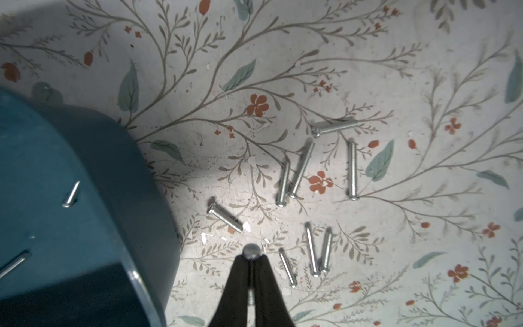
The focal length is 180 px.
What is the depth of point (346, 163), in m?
0.15
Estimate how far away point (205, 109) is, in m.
0.14
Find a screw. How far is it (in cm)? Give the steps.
Location: (293, 193)
Edge pixels: (291, 198), (310, 142)
Apparent size = √((310 − 291)² + (198 − 142)²) = 59 px
Real size ≈ 4.3 cm
Distance from the camera = focal length × real size ÷ apparent size = 180 × 4.3 ÷ 59 = 13.1 cm
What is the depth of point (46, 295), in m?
0.16
